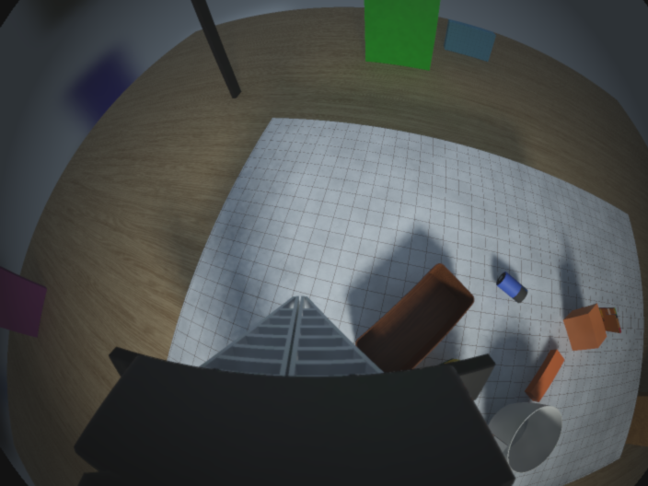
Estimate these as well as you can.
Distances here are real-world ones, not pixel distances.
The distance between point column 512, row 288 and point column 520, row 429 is 23 cm.
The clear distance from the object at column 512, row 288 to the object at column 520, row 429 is 15 cm.
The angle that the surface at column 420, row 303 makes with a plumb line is 90 degrees.
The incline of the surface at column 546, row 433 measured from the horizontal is 87 degrees.
